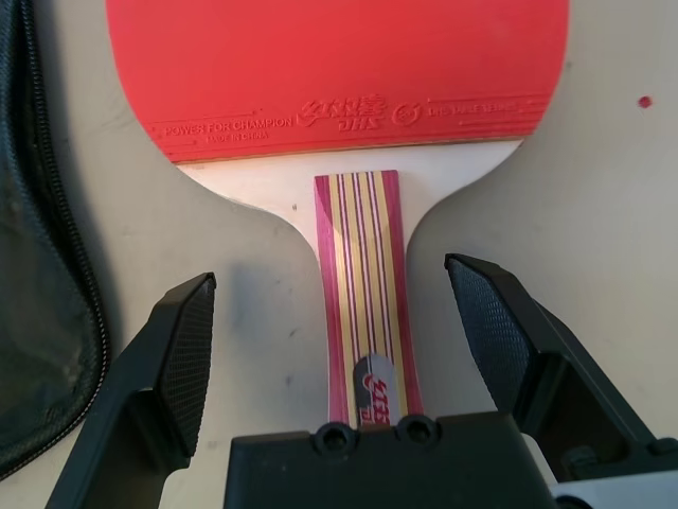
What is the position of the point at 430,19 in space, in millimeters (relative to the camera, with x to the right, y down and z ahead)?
(30, -71, 126)

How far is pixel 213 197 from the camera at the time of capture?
0.512 feet

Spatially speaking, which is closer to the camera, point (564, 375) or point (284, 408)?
point (564, 375)

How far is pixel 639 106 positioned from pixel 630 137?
0.041ft

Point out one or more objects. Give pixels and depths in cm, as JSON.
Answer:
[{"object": "paddle", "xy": [340, 74], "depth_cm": 12.9}]

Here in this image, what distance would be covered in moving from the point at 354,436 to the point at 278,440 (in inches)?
0.47

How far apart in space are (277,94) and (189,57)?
0.096ft

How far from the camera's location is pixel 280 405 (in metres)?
0.155

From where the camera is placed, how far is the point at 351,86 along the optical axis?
5.10 inches

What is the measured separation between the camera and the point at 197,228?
0.510ft

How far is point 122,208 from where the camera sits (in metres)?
0.156

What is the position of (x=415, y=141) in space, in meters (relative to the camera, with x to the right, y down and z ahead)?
(0.026, -0.035, 0.131)

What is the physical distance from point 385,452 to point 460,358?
0.107 meters

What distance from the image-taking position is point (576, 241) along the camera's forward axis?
160 mm

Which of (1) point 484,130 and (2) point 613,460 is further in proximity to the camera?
(1) point 484,130

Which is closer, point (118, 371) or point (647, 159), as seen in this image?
point (118, 371)

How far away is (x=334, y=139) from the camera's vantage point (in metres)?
0.131

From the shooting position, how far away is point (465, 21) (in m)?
0.126
